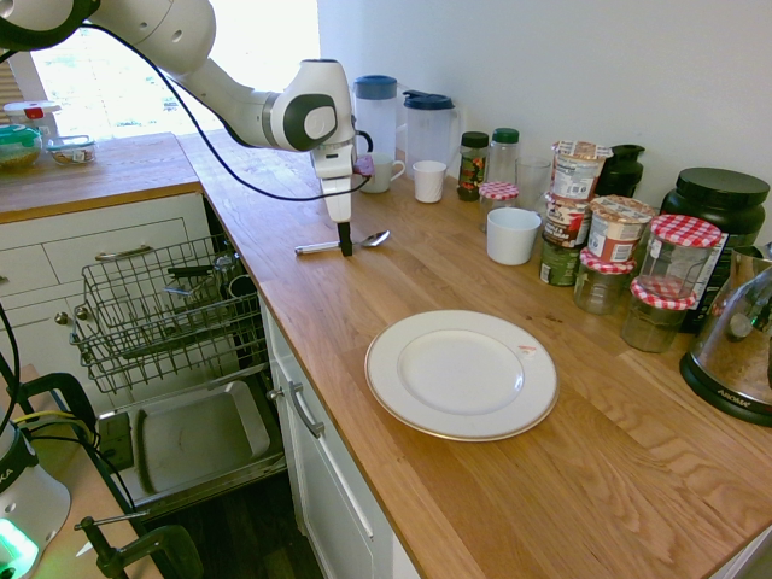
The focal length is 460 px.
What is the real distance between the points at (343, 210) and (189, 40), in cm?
34.8
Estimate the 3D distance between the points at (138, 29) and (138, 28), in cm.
0.1
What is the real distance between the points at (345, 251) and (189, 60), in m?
0.439
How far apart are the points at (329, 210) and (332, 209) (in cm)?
0.5
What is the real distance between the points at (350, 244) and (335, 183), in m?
0.144
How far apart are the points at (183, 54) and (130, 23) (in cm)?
6.0
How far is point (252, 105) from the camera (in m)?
0.724
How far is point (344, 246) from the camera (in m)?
0.899
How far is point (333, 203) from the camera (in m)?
0.796
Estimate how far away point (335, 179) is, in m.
0.791
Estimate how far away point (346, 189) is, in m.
0.789
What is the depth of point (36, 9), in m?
0.369
